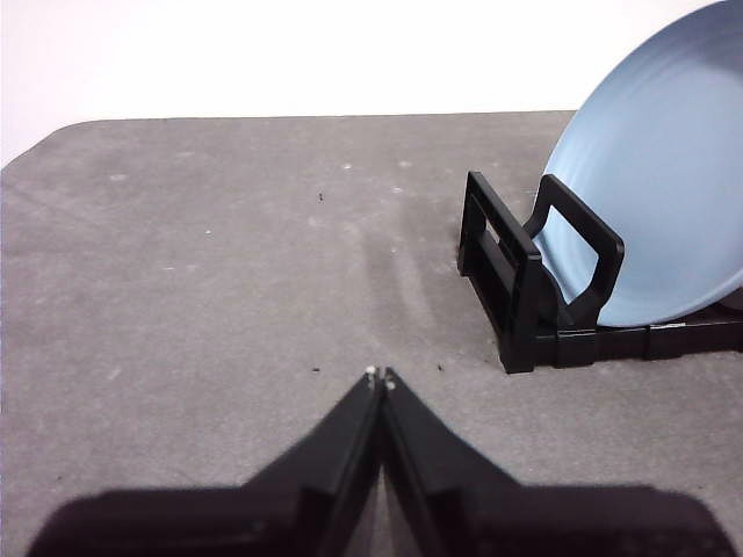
Estimate the left/right move needed to align the gripper with the plate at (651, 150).

0.176 metres right

How far does the hand have to reach forward to get level with the plate?

0.237 metres

